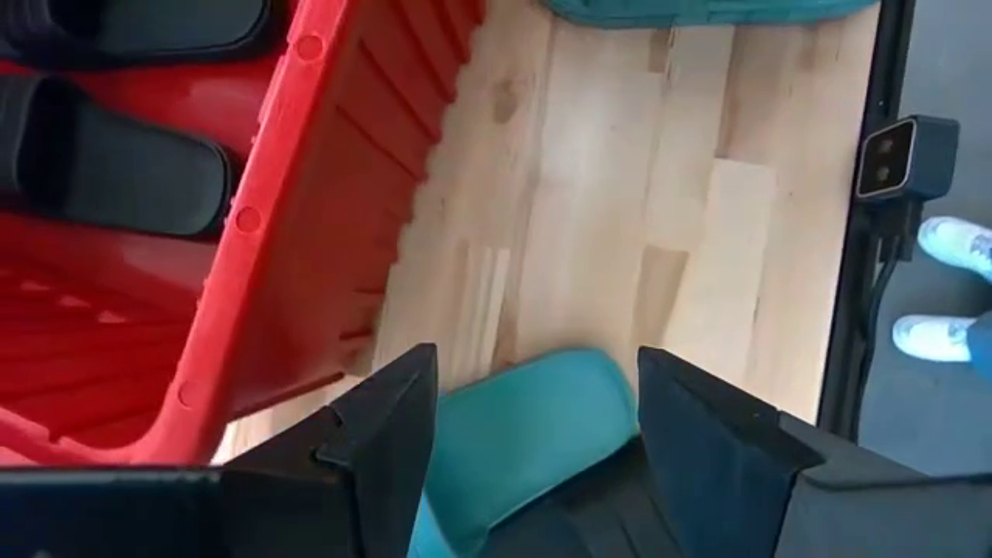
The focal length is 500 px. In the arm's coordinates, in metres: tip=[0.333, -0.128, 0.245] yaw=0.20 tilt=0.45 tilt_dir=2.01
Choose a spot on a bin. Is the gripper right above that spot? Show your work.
Bin: at (143, 295)
Where the gripper would land: (556, 340)
Error right in the picture ≈ -0.328 m
Error up in the picture ≈ 0.034 m
Picture right, in the arm's axes = (cos(yaw), sin(yaw)) = (cos(0.20), sin(0.20)) = (0.980, 0.199)
Picture up, in the arm's axes = (-sin(yaw), cos(yaw)) = (-0.199, 0.980)
Move = error right × picture right + error up × picture up = -0.328 × (0.980, 0.199) + 0.034 × (-0.199, 0.980) = (-0.328, -0.032) m
New position = tip + move = (0.333, -0.128) + (-0.328, -0.032) = (0.005, -0.160) m
Length of the move = √((-0.328)² + (-0.032)²) = 0.330 m
Lined up (within 0.02 m)? 0.330 ≥ 0.02, so no
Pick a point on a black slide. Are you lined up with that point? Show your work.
Black slide: at (101, 169)
Where the gripper would land: (556, 340)
Error right in the picture ≈ -0.353 m
Error up in the picture ≈ 0.132 m
Picture right, in the arm's axes = (cos(yaw), sin(yaw)) = (cos(0.20), sin(0.20)) = (0.980, 0.199)
Picture up, in the arm's axes = (-sin(yaw), cos(yaw)) = (-0.199, 0.980)
Move = error right × picture right + error up × picture up = -0.353 × (0.980, 0.199) + 0.132 × (-0.199, 0.980) = (-0.372, 0.059) m
New position = tip + move = (0.333, -0.128) + (-0.372, 0.059) = (-0.039, -0.069) m
Length of the move = √((-0.372)² + 0.059²) = 0.377 m
Lined up (within 0.02 m)? 0.377 ≥ 0.02, so no
